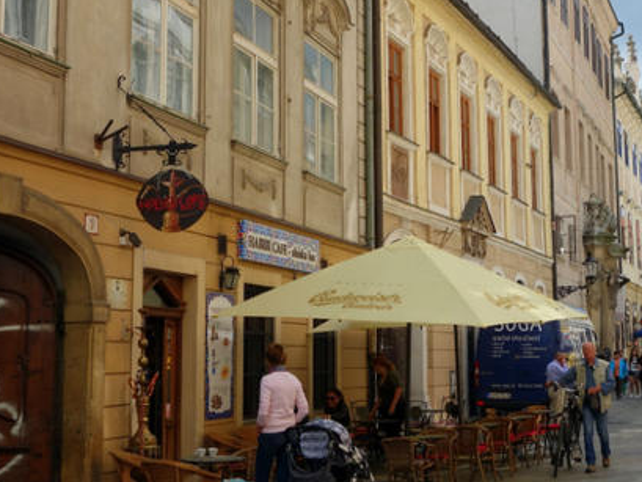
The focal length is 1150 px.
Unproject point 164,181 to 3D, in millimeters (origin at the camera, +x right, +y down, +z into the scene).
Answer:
(-1395, -540, 10521)

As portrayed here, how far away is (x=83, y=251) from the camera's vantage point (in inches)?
413

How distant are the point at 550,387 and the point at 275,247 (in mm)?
4846

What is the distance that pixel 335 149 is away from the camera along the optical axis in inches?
655

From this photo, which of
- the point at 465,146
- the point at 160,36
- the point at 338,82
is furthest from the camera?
the point at 465,146

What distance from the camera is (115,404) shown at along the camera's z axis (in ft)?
36.4

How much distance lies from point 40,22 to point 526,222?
18388mm

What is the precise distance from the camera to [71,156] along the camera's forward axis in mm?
10274

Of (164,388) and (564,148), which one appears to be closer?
(164,388)

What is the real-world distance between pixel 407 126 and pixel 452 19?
11.3 ft

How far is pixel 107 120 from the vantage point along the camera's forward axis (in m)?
10.9

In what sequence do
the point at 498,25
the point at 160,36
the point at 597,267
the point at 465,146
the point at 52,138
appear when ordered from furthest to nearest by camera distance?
the point at 597,267, the point at 498,25, the point at 465,146, the point at 160,36, the point at 52,138

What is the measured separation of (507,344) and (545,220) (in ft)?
29.6

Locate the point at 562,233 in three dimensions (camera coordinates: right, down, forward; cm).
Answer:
(660, -20, 3083)

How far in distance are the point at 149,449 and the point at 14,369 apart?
1.58 m

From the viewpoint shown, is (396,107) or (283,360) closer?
(283,360)

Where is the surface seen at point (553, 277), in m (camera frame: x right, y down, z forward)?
(6.00, 0.95, 29.26)

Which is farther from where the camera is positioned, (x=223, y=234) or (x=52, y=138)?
(x=223, y=234)

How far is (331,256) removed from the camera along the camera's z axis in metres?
16.2

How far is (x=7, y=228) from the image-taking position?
1018 cm

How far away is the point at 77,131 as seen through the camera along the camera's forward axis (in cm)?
1045

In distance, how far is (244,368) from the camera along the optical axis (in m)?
13.9

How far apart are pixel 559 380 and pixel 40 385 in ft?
26.5
